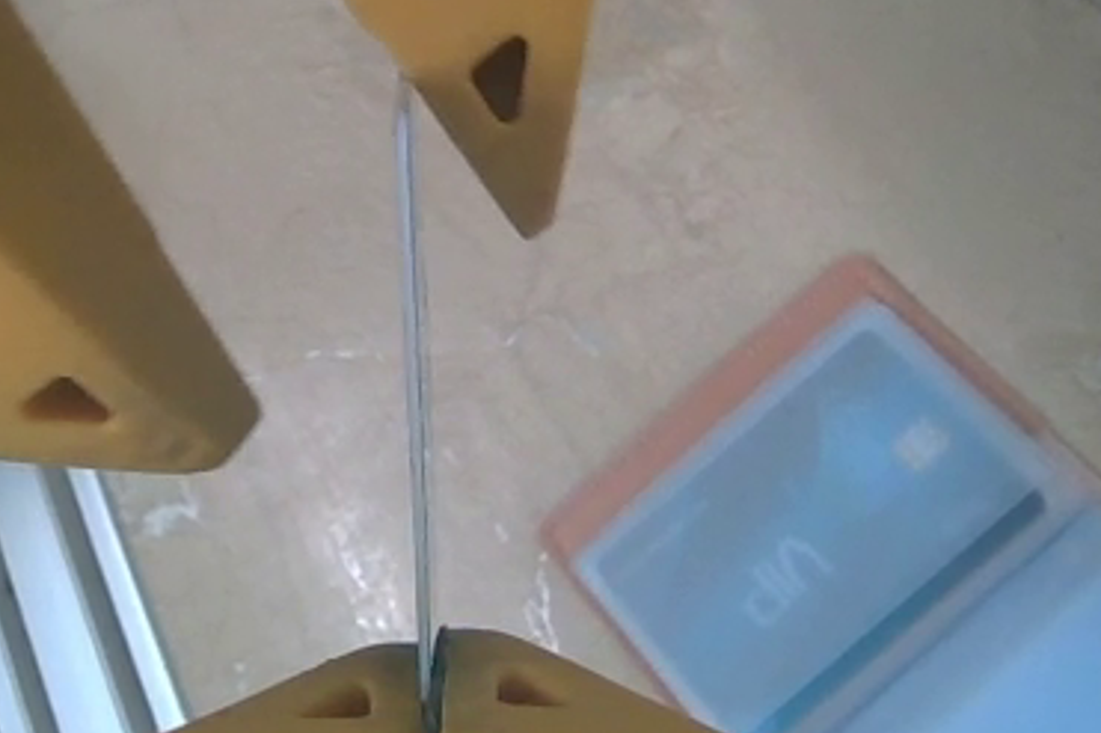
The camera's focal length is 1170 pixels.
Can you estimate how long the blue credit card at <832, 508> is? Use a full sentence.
Tip to tip, the blue credit card at <832, 508> measures about 96 mm.
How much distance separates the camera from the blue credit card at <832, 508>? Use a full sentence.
The blue credit card at <832, 508> sits 264 mm from the camera.
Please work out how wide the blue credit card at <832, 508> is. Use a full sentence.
A grasp on the blue credit card at <832, 508> requires a jaw opening of about 59 mm.
